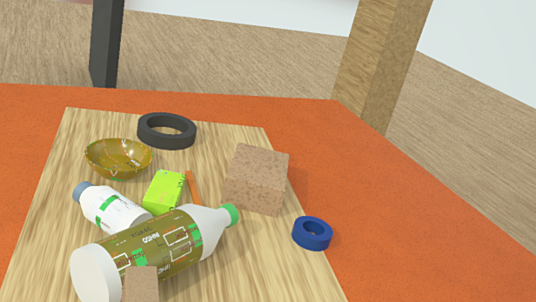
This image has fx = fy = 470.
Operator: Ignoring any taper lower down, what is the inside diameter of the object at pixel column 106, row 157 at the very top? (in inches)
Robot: 4in
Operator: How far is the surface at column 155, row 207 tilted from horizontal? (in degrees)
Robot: 89 deg
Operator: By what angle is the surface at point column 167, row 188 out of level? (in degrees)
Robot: 0 deg
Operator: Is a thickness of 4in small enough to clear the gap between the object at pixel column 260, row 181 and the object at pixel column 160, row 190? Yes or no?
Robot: No
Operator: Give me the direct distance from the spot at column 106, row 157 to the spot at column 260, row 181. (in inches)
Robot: 10in
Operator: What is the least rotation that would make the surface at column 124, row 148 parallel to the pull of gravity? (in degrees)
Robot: 33 deg
